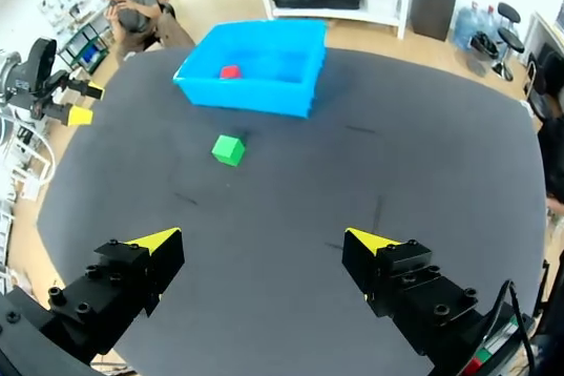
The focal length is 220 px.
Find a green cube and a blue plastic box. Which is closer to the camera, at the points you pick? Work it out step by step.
Green cube: pixel (230, 149), depth ≈ 29.6 cm
Blue plastic box: pixel (278, 55), depth ≈ 40.2 cm
Compare the depths: 29.6 < 40.2
Answer: green cube
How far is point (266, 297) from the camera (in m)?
0.22
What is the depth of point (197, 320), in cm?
21.9
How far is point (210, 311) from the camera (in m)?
0.22
